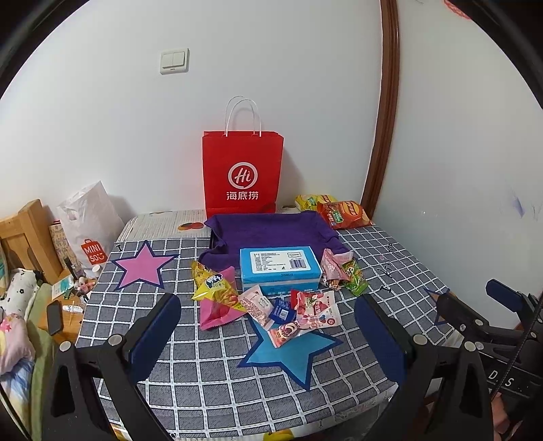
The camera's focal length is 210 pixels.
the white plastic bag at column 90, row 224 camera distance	0.471 m.
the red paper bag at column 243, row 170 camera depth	0.572 m.
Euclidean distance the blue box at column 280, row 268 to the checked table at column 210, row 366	0.221 m.
